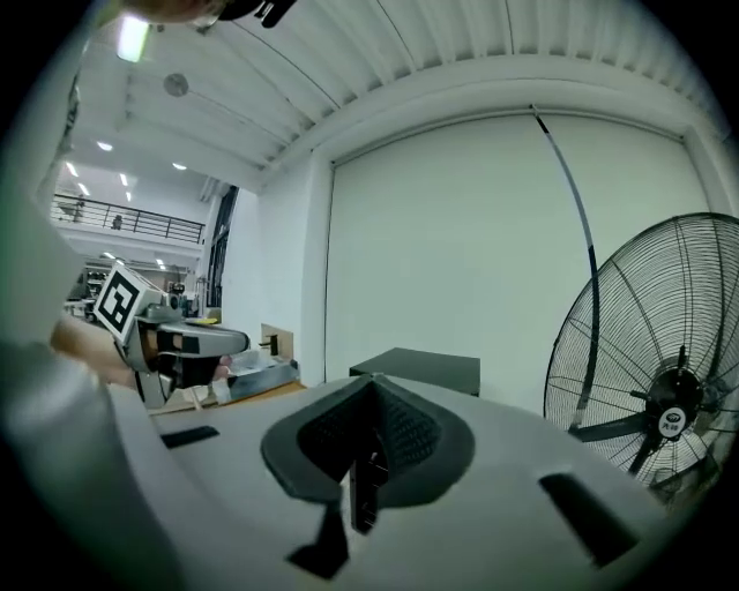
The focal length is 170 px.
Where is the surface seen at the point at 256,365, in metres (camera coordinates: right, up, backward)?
(-0.932, -0.609, -1.234)

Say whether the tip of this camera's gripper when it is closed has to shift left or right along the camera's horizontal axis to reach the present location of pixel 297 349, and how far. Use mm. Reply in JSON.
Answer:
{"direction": "left", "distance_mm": 534}

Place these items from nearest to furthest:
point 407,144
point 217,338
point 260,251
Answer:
point 217,338 → point 407,144 → point 260,251

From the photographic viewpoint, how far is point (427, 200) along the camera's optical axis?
3.247 ft

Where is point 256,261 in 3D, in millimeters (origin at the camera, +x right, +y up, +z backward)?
(-1239, 336, -1708)

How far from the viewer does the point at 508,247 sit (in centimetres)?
74.6

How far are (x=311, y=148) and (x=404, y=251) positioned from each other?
4.721 ft

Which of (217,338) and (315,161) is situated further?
(315,161)

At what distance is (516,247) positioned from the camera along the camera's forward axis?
28.47 inches

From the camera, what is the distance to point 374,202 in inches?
47.06

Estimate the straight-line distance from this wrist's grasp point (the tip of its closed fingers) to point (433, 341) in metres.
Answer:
0.923

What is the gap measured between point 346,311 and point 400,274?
475mm

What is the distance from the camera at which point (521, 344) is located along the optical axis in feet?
2.247

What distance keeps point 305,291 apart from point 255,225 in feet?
4.458

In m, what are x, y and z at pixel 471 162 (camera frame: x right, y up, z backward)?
(0.636, 0.810, -0.845)

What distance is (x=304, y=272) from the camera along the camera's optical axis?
4.107 feet

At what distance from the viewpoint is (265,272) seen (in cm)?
157.1

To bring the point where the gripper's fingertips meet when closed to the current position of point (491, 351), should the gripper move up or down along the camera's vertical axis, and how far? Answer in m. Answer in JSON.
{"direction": "down", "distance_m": 0.252}

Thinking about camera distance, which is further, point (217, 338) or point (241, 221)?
point (241, 221)

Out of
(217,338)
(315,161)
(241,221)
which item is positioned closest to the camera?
(217,338)

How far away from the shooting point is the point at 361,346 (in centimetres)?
116.9

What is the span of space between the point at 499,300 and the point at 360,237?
3.189 ft

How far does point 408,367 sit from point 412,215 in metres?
0.893

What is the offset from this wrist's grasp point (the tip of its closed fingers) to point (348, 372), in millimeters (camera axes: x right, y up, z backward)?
(-152, -543, -1110)

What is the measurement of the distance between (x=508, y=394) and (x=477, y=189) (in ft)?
3.739

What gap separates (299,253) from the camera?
127.9 cm
